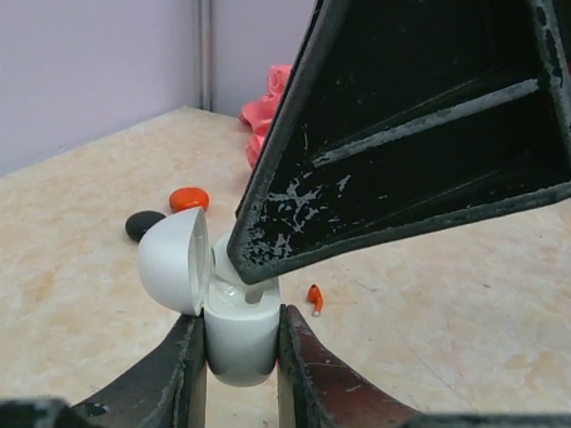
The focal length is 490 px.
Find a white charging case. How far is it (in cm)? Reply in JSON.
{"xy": [189, 278], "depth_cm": 12.1}
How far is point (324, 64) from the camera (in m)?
0.098
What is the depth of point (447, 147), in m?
0.106
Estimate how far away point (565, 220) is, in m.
0.616
